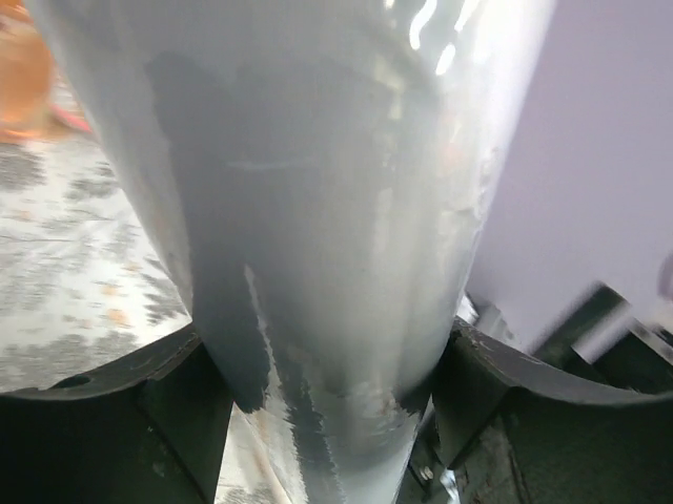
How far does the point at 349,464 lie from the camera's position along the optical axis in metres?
0.119

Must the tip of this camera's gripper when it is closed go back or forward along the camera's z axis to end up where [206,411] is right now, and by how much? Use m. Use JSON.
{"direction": "back", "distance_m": 0.046}

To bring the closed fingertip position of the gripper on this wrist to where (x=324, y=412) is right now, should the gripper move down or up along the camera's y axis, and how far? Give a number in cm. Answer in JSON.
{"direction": "down", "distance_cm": 1.7}

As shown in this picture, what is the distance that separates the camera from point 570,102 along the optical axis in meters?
0.614

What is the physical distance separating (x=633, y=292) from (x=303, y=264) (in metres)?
0.793

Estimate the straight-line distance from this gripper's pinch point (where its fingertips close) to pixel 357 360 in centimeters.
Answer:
6.6

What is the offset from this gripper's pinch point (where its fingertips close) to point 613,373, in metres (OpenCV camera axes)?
(0.198, 0.064, 0.140)

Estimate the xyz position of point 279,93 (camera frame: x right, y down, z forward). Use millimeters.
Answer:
(-7, -19, 49)

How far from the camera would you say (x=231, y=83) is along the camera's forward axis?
0.049 metres

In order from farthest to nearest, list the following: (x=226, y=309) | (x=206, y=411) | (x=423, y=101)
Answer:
1. (x=206, y=411)
2. (x=226, y=309)
3. (x=423, y=101)

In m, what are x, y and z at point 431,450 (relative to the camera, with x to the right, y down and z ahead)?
(0.135, 0.281, 0.586)

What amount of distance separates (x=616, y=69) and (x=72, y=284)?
28.31 inches

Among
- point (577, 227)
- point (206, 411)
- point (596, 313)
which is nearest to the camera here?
point (206, 411)

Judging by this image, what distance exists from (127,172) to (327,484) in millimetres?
112

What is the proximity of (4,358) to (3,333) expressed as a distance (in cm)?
2.0

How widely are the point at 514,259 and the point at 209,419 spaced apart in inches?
30.18

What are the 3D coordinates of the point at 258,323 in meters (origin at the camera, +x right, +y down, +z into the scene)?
(-0.015, 0.013, 0.077)

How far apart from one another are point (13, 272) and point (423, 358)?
0.387 m

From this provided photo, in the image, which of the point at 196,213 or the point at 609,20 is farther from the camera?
the point at 609,20

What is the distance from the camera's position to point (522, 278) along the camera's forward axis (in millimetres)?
785

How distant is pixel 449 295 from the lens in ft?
0.289

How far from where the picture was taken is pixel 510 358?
0.297ft

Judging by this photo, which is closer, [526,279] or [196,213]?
[196,213]

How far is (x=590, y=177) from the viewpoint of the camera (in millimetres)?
642

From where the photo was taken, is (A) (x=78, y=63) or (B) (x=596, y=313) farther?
(B) (x=596, y=313)

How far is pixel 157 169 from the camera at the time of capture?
60mm

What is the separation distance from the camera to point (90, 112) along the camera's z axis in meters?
0.061
